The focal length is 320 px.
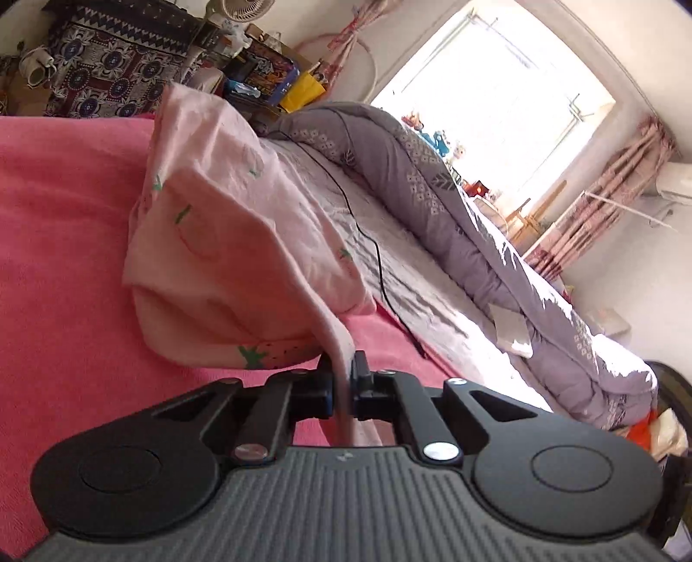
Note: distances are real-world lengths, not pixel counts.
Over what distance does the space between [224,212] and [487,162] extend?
3.04 m

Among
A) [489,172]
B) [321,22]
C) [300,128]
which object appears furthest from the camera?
[489,172]

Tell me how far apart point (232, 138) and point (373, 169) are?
68.5 centimetres

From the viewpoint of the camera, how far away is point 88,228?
5.74 inches

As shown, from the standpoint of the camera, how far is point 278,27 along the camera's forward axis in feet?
5.34

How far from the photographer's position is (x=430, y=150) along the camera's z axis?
86.6 cm

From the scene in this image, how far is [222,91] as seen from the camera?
130.4 cm

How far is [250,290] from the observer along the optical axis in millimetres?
130

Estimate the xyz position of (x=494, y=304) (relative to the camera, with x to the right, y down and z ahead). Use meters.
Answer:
(0.414, 0.065, 0.845)

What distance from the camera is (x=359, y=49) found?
75.39 inches

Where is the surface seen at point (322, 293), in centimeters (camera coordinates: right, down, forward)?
(-2.1, 1.0, 26.0)

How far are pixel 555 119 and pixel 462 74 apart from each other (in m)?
0.98

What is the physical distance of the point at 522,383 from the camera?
0.65 meters

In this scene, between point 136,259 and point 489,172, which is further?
point 489,172

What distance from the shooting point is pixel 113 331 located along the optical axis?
0.12 meters

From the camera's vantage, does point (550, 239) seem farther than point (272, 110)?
Yes

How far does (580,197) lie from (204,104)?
7.850 feet

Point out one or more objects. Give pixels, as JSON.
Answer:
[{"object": "pink terry blanket", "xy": [64, 241]}]
